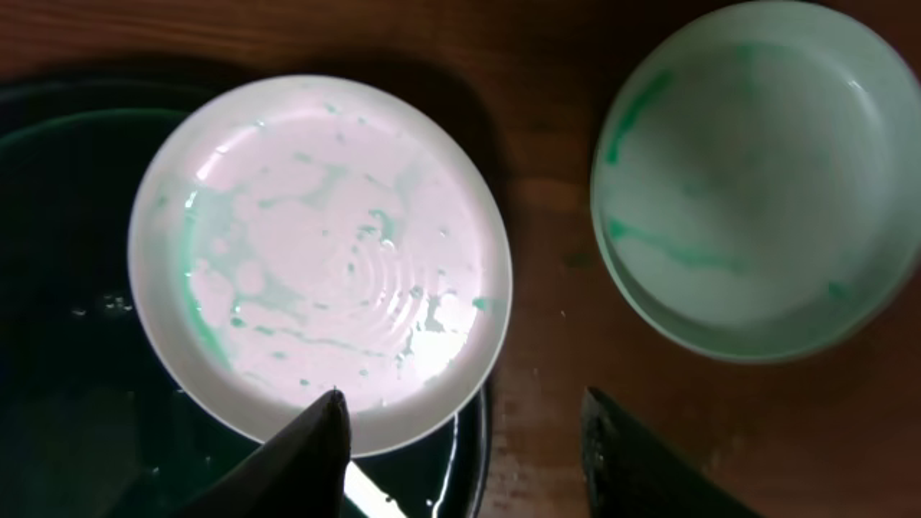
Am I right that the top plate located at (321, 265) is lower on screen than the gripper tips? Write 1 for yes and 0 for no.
0.
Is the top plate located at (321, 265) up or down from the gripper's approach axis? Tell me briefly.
You'd move down.
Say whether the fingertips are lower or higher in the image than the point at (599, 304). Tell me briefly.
The fingertips are lower in the image.
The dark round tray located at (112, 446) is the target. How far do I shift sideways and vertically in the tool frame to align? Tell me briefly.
It's 18.8 cm to the left and 12.8 cm down.
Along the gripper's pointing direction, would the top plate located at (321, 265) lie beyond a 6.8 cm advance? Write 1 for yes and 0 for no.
1
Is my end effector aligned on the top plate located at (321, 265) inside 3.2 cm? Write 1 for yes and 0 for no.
0
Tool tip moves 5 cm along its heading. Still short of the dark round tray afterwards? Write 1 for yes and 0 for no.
1
